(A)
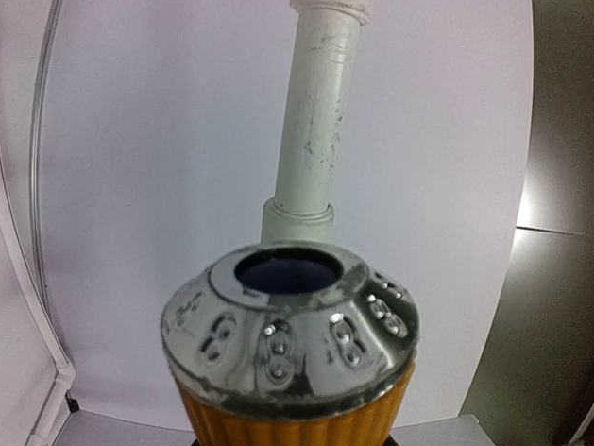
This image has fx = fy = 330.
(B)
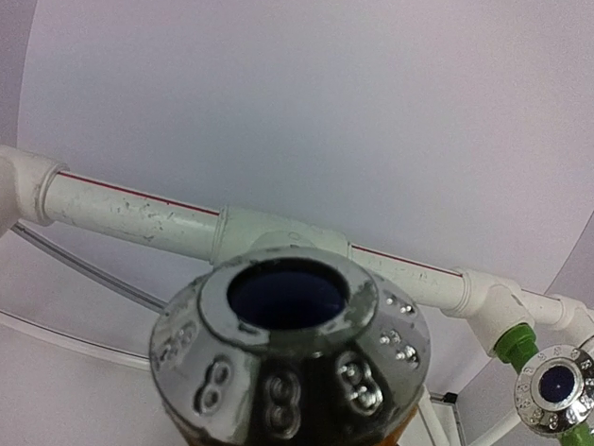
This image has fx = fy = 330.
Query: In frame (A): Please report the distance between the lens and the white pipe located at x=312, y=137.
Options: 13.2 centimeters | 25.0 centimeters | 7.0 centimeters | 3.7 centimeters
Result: 13.2 centimeters
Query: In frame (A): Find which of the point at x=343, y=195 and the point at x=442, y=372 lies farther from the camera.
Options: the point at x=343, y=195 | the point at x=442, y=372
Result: the point at x=442, y=372
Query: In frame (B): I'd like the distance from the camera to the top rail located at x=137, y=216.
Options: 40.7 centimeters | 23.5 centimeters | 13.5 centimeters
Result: 13.5 centimeters
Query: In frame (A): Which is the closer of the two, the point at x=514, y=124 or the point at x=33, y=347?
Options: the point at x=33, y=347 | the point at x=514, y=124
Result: the point at x=33, y=347
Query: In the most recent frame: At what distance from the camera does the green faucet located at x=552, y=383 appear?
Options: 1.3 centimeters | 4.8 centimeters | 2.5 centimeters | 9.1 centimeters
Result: 9.1 centimeters
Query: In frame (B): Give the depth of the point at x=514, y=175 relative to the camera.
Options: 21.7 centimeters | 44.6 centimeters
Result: 44.6 centimeters
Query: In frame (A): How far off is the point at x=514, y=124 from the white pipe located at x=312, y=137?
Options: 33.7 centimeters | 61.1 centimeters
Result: 61.1 centimeters
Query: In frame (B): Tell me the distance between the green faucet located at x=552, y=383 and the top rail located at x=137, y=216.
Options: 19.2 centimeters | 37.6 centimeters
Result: 19.2 centimeters
